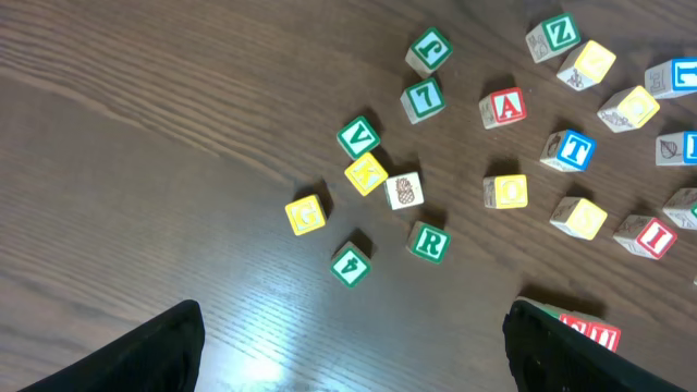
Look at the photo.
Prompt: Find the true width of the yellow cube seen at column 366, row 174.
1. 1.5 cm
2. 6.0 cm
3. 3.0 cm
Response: 3. 3.0 cm

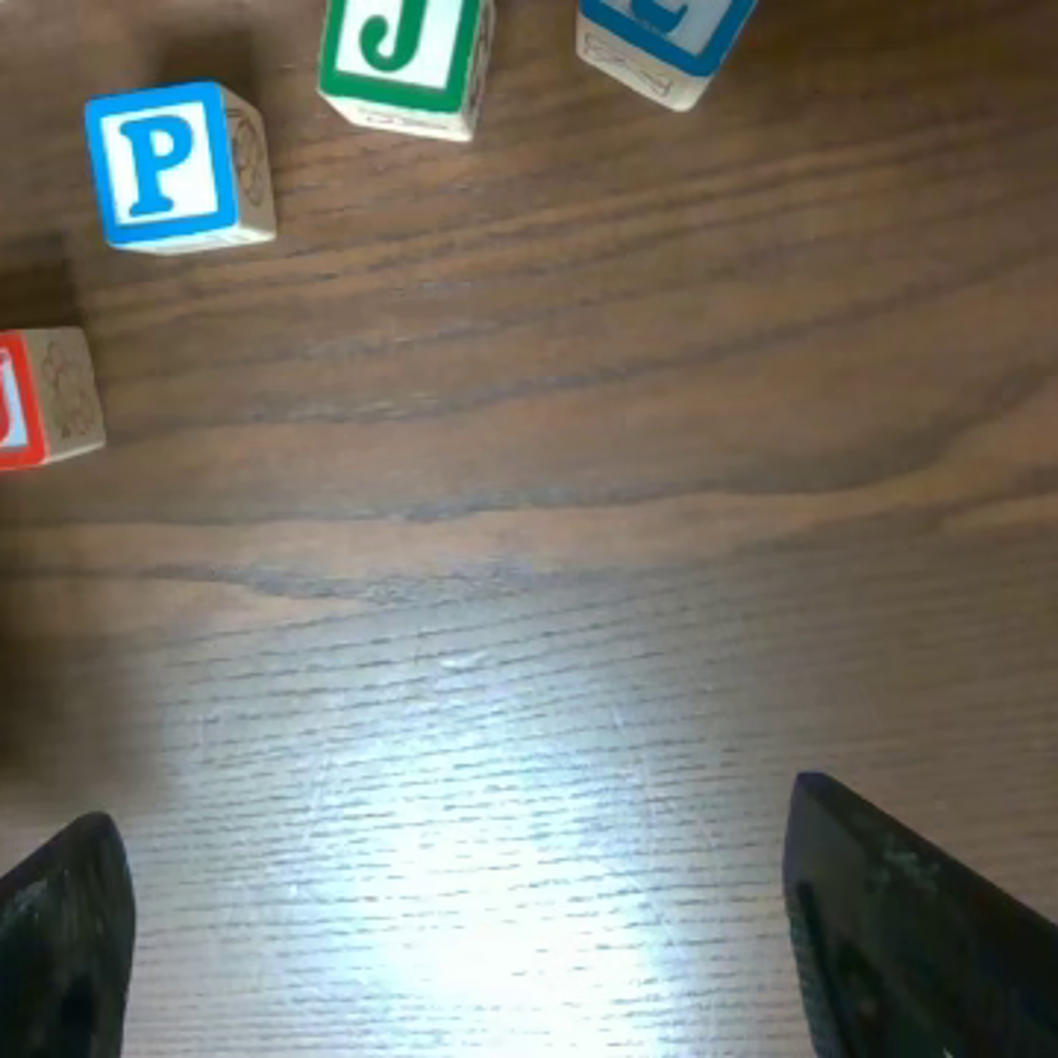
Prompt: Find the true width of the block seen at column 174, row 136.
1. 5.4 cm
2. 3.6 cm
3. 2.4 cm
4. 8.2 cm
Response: 2. 3.6 cm

